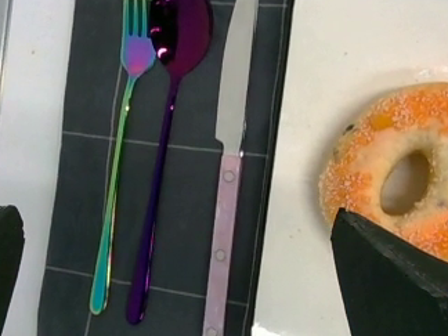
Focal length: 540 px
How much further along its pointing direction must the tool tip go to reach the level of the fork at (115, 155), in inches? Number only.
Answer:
5
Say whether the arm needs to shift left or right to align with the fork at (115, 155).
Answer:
left
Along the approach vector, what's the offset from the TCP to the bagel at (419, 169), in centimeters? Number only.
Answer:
8
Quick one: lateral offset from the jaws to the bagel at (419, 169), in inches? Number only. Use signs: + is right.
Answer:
+5
